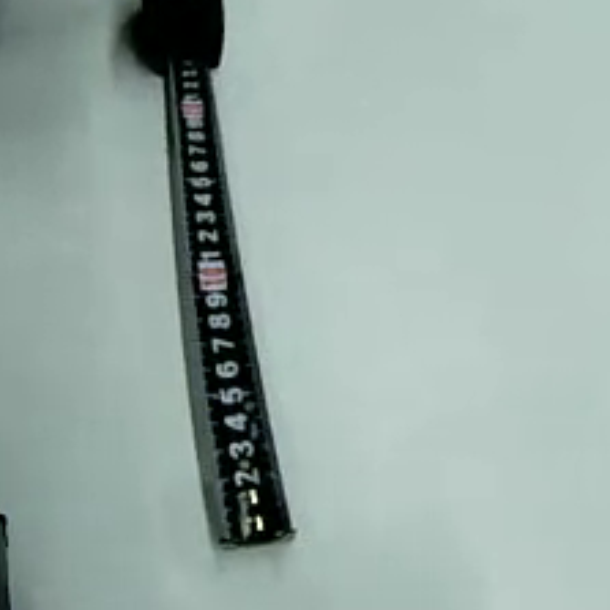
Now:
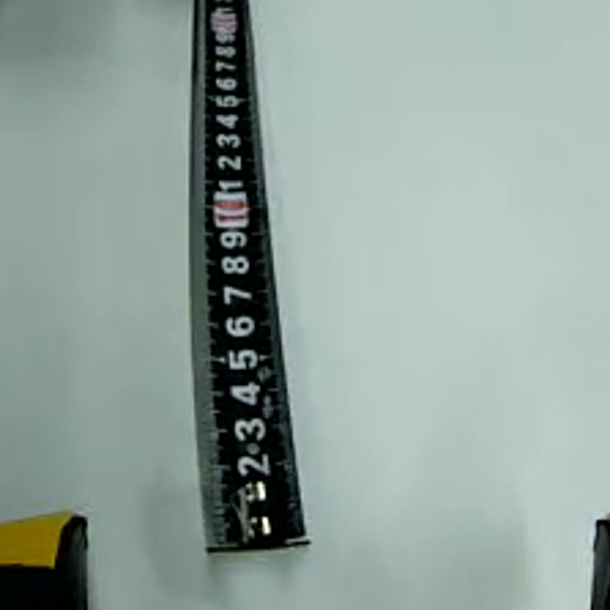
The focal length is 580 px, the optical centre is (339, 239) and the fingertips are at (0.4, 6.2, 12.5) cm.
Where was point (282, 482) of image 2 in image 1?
[270, 489]
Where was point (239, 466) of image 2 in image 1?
[235, 478]
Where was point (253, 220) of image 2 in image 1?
[231, 283]
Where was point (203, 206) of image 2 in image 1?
[189, 272]
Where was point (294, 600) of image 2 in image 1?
[284, 591]
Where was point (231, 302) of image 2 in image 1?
[218, 351]
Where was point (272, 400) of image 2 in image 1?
[257, 425]
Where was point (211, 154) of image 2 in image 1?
[192, 229]
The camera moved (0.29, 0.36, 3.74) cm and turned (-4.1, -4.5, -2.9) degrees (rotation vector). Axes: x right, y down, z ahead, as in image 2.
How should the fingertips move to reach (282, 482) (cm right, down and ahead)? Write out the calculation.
In image 1: (270, 489)
Lens distortion: too large to triangulate
Depth by eye ≈ 13.7 cm
Right of the camera ≈ -1.4 cm
Down from the camera ≈ 6.1 cm
Offset = (right, down, depth) - fingertips = (-1.4, 6.1, 13.7) - (0.4, 6.2, 12.5) = (-1.8, -0.1, 1.2) cm
Between the fingers? maybe
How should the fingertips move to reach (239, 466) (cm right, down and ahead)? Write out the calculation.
In image 1: (235, 478)
Lens distortion: too large to triangulate
Depth by eye ≈ 13.7 cm
Right of the camera ≈ -2.5 cm
Down from the camera ≈ 5.7 cm
Offset = (right, down, depth) - fingertips = (-2.5, 5.7, 13.7) - (0.4, 6.2, 12.5) = (-2.9, -0.5, 1.2) cm
Between the fingers? maybe
